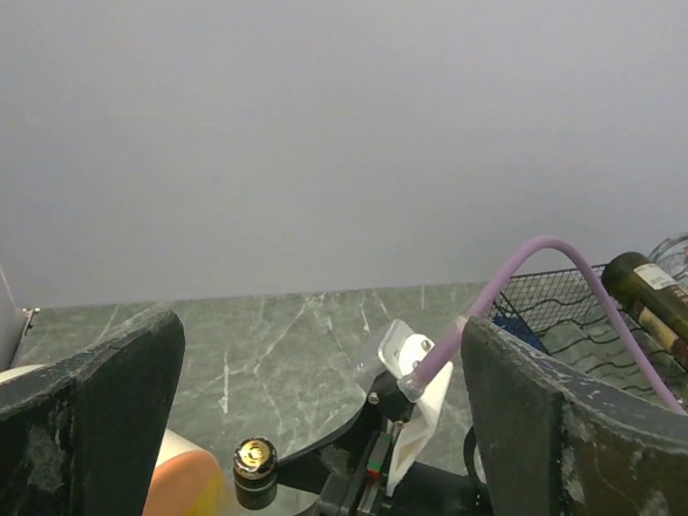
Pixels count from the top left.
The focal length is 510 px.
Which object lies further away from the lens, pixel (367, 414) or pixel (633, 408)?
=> pixel (367, 414)
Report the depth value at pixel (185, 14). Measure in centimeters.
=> ~57.6 cm
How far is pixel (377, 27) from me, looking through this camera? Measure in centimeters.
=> ~62.5 cm
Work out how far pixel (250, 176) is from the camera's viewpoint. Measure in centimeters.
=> ~71.5 cm
